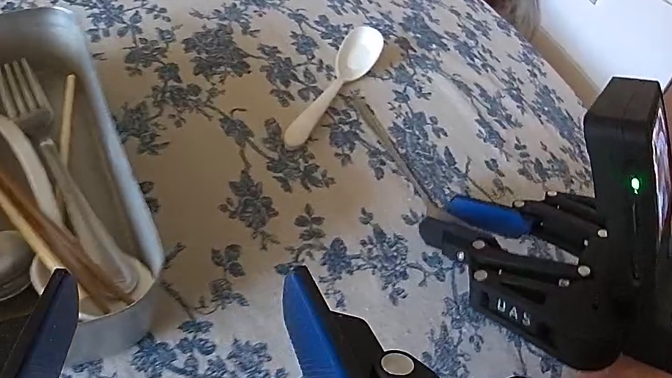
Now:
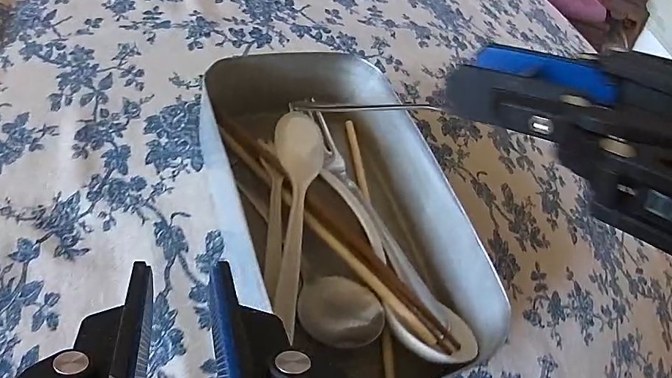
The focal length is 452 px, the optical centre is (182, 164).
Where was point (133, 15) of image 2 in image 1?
out of view
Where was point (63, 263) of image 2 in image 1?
out of view
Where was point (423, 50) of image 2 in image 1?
out of view
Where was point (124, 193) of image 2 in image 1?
out of view
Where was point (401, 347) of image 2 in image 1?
hidden
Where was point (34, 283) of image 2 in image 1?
out of view
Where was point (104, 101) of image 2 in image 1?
out of view
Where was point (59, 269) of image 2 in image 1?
out of view
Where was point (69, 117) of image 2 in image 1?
out of view
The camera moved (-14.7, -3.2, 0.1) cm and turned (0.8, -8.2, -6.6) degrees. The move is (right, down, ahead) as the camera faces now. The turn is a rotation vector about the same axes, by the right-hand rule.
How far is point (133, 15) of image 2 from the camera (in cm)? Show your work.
Same point in image 1: out of view, so can't triangulate
Estimated depth ≈ 39.6 cm
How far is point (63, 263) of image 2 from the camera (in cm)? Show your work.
Same point in image 1: out of view, so can't triangulate
Estimated depth ≈ 23.9 cm
